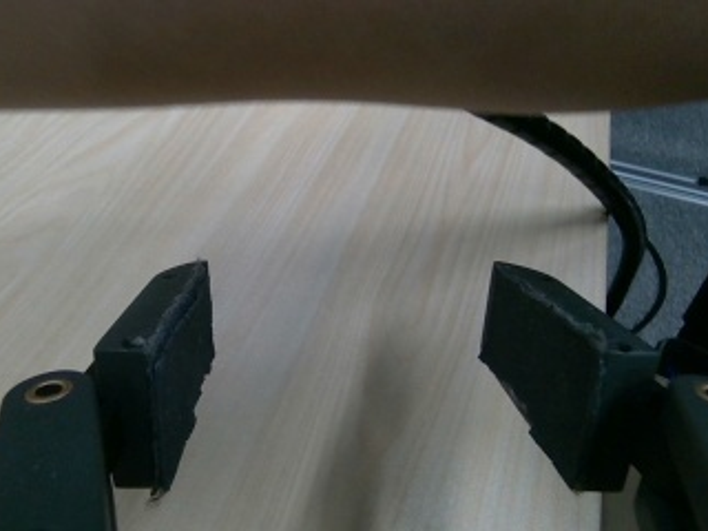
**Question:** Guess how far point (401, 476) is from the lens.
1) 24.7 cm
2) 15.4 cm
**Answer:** 2) 15.4 cm

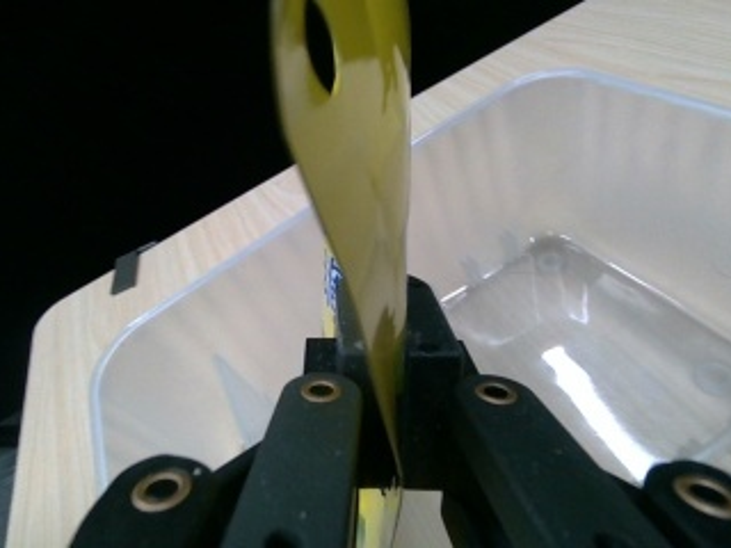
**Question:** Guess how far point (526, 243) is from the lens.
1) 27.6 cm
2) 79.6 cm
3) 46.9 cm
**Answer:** 1) 27.6 cm

